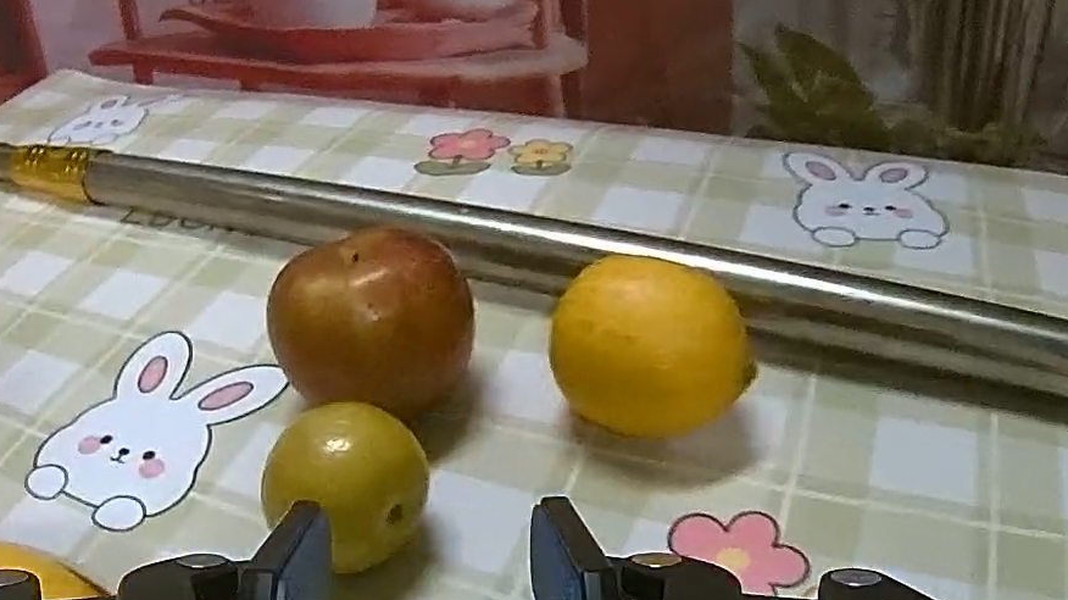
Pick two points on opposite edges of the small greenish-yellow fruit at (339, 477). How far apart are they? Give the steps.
Physical size: about 4.6 cm
Edge pixels: (282, 434), (416, 535)
Apparent size = sqrt((416 - 282)^2 + (535 - 434)^2) = 168 px
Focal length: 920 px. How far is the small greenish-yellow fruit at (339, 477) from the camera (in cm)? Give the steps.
Distance = focal length * physical size / apparent size = 920 * 4.6 / 168 = 25.2 cm
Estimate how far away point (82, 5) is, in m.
0.788
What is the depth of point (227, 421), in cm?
31.8
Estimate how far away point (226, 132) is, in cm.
52.5
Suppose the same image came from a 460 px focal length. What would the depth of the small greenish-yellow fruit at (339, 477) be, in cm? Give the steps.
Distance = focal length * physical size / apparent size = 460 * 4.6 / 168 = 12.6 cm
